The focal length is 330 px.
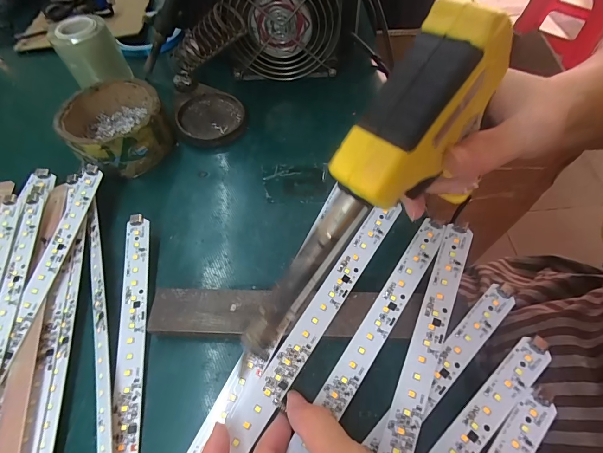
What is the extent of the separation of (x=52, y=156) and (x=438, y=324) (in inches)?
13.79

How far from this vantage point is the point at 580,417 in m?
0.246

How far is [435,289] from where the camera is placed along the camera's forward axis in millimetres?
209

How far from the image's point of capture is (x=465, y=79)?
0.121m

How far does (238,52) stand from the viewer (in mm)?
328

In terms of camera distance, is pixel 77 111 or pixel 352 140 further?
pixel 77 111

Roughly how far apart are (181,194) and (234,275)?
3.69 inches

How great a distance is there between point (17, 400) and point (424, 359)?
24.9 cm

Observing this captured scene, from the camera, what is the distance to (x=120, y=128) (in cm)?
29.5

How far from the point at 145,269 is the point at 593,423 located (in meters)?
0.348

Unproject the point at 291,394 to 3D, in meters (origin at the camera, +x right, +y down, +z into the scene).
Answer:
(-0.006, 0.099, 0.193)

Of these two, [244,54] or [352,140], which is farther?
[244,54]

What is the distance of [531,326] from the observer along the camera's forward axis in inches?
11.89

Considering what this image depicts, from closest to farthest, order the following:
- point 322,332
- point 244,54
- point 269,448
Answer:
point 269,448 → point 322,332 → point 244,54

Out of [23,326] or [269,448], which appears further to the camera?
[23,326]

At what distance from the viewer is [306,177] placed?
293mm

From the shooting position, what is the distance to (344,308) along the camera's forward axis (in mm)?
216

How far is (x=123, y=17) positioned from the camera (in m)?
0.418

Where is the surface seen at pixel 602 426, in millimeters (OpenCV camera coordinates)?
(215, 143, 233)

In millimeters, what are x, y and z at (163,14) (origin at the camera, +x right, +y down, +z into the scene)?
(-134, -206, 316)

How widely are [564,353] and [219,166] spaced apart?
0.333m

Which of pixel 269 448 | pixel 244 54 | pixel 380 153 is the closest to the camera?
pixel 380 153
